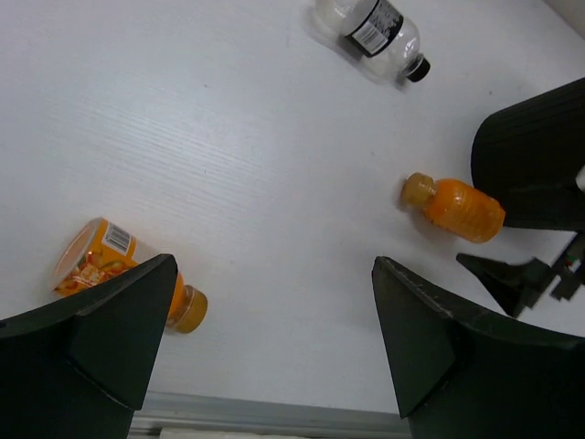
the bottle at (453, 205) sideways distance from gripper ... Right by 8 inches
